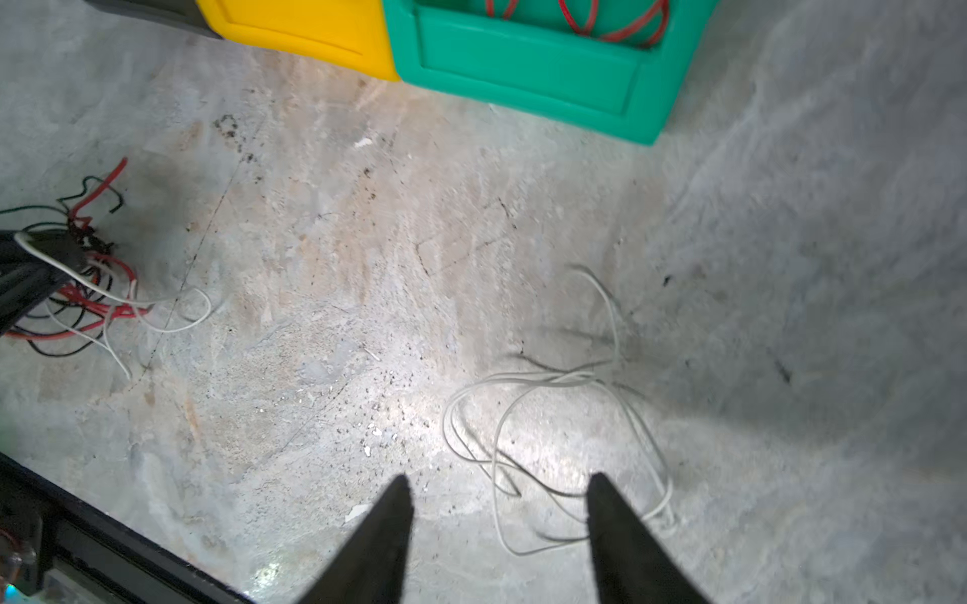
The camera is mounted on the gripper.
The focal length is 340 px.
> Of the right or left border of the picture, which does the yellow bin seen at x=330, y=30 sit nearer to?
left
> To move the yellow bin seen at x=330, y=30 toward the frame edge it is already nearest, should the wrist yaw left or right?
right
